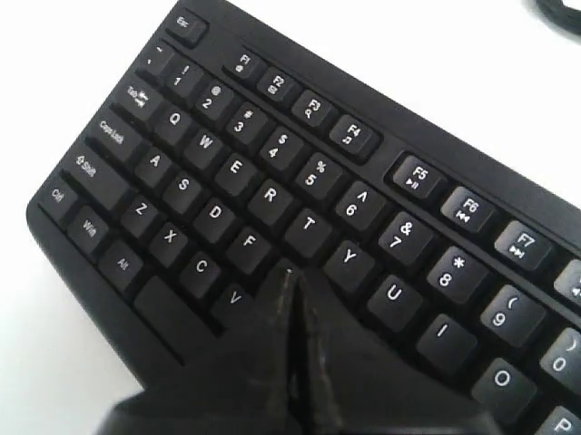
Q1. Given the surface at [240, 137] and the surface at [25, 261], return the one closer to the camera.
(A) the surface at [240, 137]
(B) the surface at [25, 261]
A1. A

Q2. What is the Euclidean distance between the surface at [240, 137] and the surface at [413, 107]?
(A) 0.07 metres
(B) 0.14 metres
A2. A

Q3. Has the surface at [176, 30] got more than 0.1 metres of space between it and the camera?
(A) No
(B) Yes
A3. B

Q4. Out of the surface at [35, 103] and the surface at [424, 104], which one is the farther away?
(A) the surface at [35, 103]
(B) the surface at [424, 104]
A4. A

